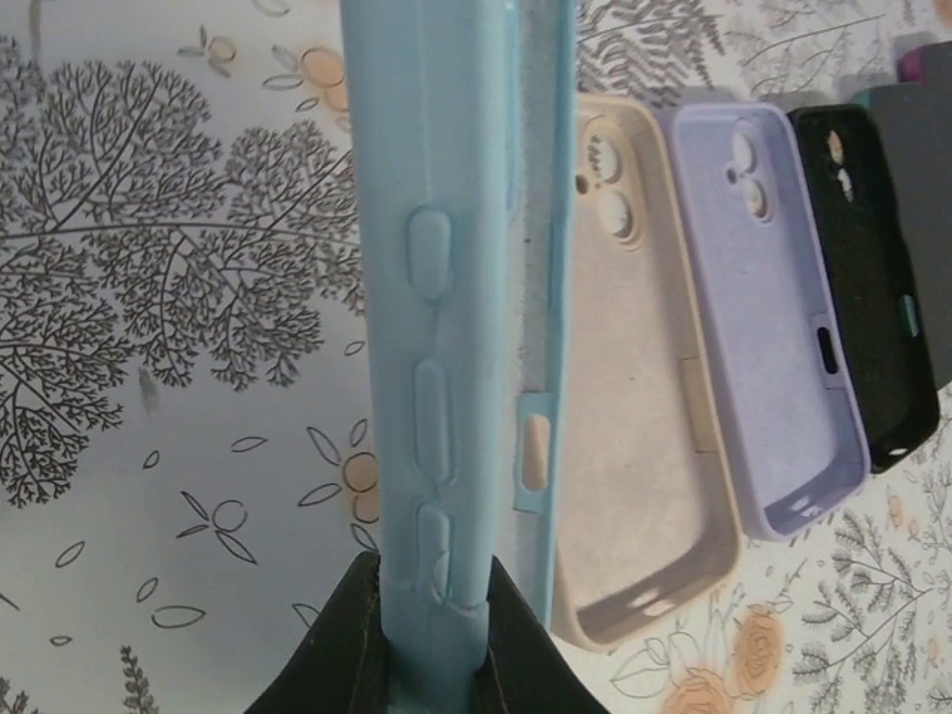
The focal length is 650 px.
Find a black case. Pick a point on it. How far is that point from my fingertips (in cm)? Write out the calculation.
Where the fingertips would meet: at (430, 588), depth ≈ 9.5 cm
Black case: at (859, 231), depth ≈ 28.2 cm
Forward = object depth - fingertip depth = 28.2 - 9.5 = 18.7 cm
Right of the fingertips ≈ 19.3 cm
Down from the fingertips ≈ -8.9 cm
Straight-line distance = sqrt(forward^2 + right^2 + down^2) = sqrt(18.7^2 + 19.3^2 + (-8.9)^2) = 28.3 cm
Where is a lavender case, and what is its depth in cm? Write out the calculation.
Pixel: (793, 438)
Opposite edges: (716, 105), (813, 519)
Size in pixels = sqrt((813 - 716)^2 + (519 - 105)^2) = 425 px
Real size ≈ 15.3 cm
Depth = focal length * real size / size in pixels = 650 * 15.3 / 425 = 23.4 cm
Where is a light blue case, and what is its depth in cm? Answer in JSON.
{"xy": [455, 208], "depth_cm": 4.8}
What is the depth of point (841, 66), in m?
0.300
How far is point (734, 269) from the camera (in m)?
0.231
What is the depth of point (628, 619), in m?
0.187
